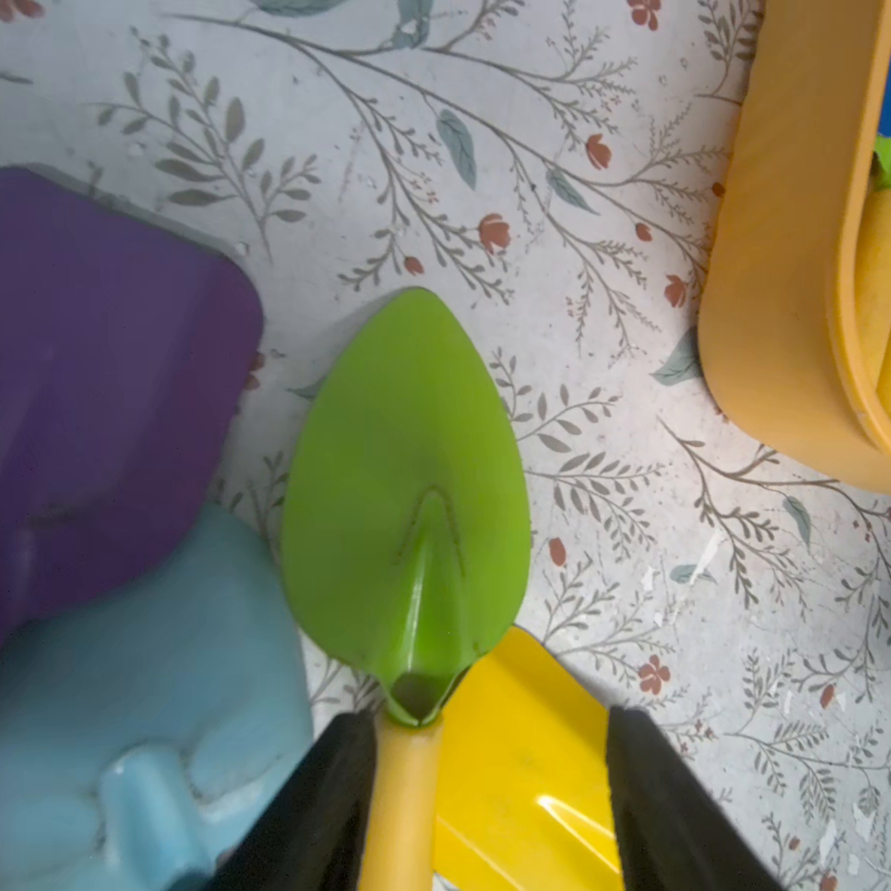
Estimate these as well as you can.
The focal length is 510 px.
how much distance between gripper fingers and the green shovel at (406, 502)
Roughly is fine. about 2 inches
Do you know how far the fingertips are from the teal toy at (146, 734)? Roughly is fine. about 3 inches
